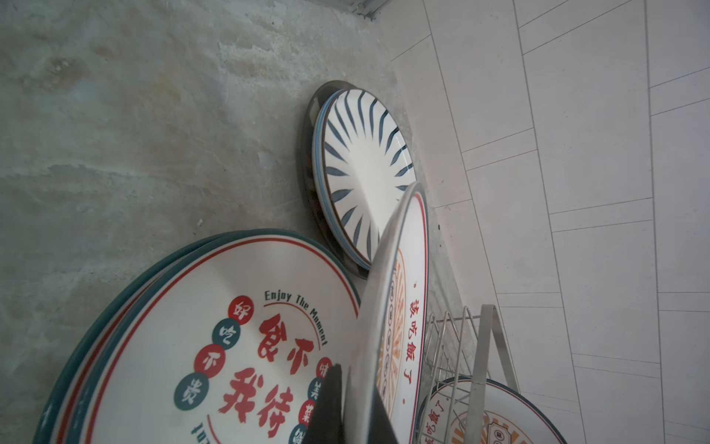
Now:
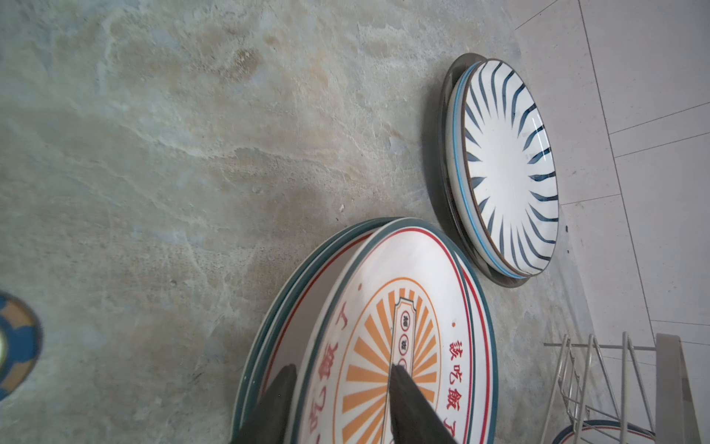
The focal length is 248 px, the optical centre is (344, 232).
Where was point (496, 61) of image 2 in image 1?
[359, 90]
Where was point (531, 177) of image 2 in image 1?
[398, 187]
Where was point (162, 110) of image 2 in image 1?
out of view
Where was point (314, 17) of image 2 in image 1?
[162, 31]
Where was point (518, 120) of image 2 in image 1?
[385, 140]
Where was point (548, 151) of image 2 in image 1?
[411, 166]
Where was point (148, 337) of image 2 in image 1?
out of view
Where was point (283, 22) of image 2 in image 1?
[119, 32]
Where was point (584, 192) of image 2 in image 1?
[450, 197]
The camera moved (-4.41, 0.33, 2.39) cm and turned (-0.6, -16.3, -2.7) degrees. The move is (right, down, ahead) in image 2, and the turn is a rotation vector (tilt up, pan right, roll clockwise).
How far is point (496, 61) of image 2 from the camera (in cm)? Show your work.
Match in image 1: (359, 90)
Lens distortion: small, but non-square pixels can throw off triangulation
Depth by eye ~ 23.6 cm
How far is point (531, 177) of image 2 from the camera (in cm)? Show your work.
Match in image 1: (398, 187)
Lens distortion: small
Without the rotation = (398, 187) rotated by (0.6, 16.3, 2.7) degrees = (482, 184)
Parallax in x = 482 - 531 = -49 px
Pixels from centre = 482 - 344 = 138 px
Depth = (focal length * move right - pixels from centre * move ahead) / parallax = (248 * (-4.41) - 138 * 2.39) / (-49) = (-1093.68 - 329.82) / (-49) = -1423.5 / (-49) = 29.1 cm
